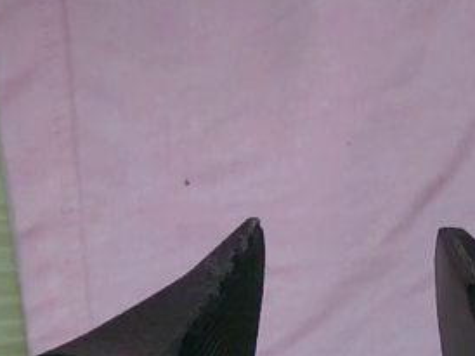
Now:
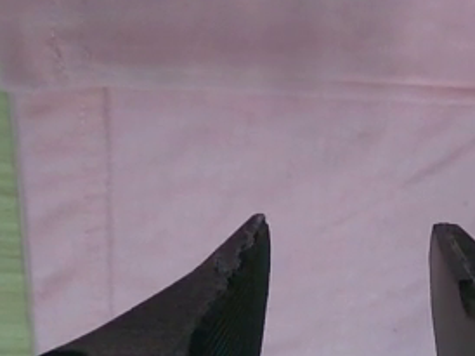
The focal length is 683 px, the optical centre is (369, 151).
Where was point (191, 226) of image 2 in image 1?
[142, 21]
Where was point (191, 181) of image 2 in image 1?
out of view
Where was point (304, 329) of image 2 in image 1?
[260, 142]
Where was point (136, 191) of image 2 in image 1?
out of view
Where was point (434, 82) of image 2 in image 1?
out of view
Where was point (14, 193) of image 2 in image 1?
out of view
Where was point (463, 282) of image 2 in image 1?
on the gripper
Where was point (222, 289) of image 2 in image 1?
on the gripper
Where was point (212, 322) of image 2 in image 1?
on the gripper
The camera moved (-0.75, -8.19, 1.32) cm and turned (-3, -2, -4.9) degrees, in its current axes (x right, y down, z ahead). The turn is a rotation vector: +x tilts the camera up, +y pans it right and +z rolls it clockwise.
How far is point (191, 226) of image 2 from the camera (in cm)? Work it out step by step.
In image 1: (142, 21)
Lens distortion: small
Corrected for the turn = (142, 21) rotated by (3, 2, 4.9) degrees = (179, -33)
Parallax in y = -33 - 226 = -259 px
Pixels from centre = -33 - 151 = -184 px
Depth = (focal length * move down - pixels from centre * move ahead) / parallax = (683 * (-8.19) - (-184) * 1.32) / (-259) = (-5593.77 - (-242.88)) / (-259) = -5350.89 / (-259) = 20.7 cm
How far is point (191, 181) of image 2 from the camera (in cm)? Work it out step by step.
In image 1: out of view, so can't triangulate
Depth by eye ≈ 19.8 cm
